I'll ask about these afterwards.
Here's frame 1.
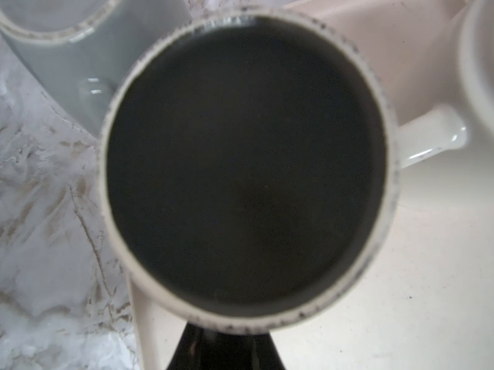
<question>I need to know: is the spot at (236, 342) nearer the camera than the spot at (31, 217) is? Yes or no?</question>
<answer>yes</answer>
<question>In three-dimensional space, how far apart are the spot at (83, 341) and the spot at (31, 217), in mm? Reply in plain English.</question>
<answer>About 98 millimetres apart.</answer>
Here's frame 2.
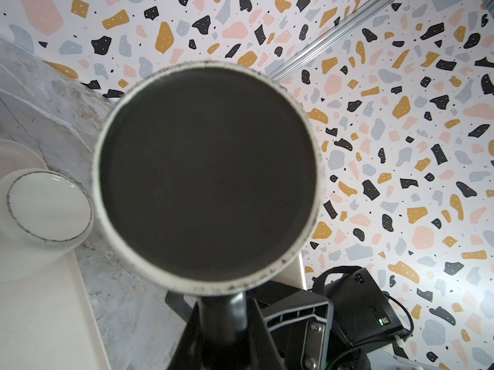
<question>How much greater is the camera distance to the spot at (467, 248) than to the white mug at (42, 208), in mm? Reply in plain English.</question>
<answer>By about 426 millimetres.</answer>
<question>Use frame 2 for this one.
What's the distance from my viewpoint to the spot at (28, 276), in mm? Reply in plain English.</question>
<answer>It's 196 millimetres away.</answer>
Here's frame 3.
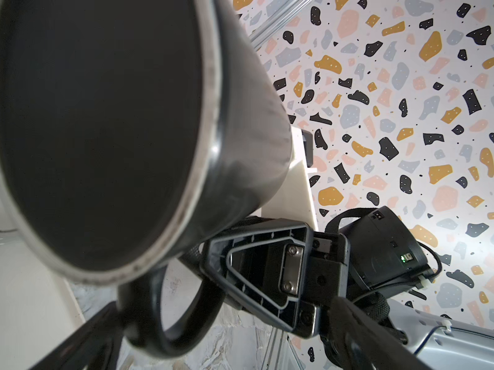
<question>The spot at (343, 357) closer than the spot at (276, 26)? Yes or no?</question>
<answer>yes</answer>
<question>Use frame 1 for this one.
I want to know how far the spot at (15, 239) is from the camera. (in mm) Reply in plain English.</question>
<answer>Maybe 146 millimetres.</answer>
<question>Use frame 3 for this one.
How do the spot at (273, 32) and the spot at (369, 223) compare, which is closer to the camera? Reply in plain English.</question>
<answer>The spot at (369, 223) is the nearer one.</answer>
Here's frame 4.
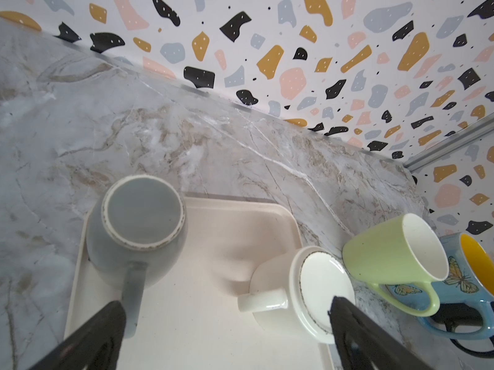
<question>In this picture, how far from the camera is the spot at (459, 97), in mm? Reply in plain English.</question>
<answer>The camera is 486 millimetres from the spot at (459, 97).</answer>
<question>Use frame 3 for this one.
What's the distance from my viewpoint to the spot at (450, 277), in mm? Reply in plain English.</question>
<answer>570 millimetres or so.</answer>
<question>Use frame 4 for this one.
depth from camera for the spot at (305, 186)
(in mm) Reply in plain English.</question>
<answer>The camera is 383 millimetres from the spot at (305, 186).</answer>
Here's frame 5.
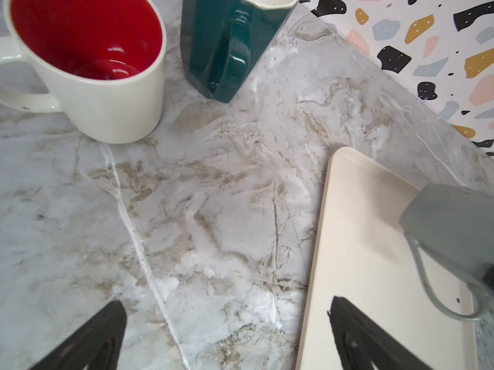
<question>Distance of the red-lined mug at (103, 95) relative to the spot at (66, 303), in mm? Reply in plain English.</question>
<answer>Roughly 144 millimetres in a straight line.</answer>
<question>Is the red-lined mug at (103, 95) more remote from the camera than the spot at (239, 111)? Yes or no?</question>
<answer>no</answer>
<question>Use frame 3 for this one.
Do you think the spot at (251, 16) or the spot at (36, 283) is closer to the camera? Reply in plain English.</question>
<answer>The spot at (36, 283), I think.</answer>
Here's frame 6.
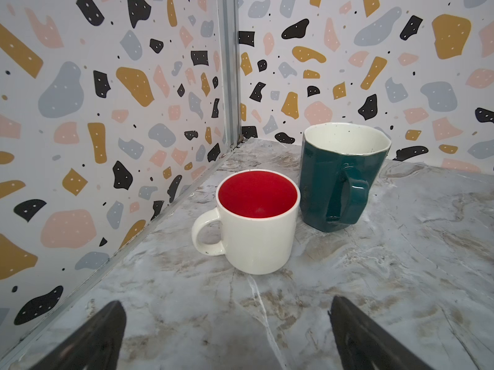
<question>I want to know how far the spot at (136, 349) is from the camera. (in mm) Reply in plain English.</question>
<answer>168 millimetres from the camera.</answer>
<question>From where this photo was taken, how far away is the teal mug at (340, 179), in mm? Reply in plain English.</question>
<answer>Its depth is about 217 millimetres.</answer>
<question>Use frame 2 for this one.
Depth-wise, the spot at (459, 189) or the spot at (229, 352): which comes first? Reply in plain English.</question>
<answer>The spot at (229, 352) is closer to the camera.</answer>
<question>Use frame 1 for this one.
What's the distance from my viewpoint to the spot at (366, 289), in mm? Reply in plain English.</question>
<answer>Looks like 138 millimetres.</answer>
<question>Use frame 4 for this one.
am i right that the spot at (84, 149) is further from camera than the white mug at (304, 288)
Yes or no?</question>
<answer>yes</answer>
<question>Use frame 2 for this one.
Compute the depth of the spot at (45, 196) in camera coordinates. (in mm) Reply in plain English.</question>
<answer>Depth: 175 millimetres.</answer>
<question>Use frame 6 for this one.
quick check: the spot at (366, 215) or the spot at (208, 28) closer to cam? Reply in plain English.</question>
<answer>The closer one is the spot at (366, 215).</answer>
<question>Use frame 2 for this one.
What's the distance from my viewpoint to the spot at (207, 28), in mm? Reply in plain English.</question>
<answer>482 millimetres.</answer>
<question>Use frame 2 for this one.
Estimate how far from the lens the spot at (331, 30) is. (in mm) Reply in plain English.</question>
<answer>It's roughly 692 millimetres from the lens.</answer>
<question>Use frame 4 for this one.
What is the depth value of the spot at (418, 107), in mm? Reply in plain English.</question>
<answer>Roughly 497 millimetres from the viewpoint.</answer>
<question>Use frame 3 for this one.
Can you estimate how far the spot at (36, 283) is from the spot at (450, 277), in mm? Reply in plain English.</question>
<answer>Best guess: 832 millimetres.</answer>
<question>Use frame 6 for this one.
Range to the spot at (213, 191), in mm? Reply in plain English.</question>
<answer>Somewhere near 350 millimetres.</answer>
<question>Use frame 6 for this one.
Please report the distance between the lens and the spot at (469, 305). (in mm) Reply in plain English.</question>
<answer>206 millimetres, roughly.</answer>
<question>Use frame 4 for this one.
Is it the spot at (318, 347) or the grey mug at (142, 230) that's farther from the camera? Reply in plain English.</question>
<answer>Farther: the spot at (318, 347)</answer>
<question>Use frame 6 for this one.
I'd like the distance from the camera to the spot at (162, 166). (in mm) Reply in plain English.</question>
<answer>364 millimetres, roughly.</answer>
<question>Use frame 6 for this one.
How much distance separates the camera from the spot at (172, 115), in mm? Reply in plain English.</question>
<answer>Somewhere near 368 millimetres.</answer>
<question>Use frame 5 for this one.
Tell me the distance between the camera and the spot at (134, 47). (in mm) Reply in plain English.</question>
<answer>The camera is 169 millimetres from the spot at (134, 47).</answer>
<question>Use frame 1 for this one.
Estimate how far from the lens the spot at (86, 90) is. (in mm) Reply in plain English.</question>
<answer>Depth: 91 millimetres.</answer>
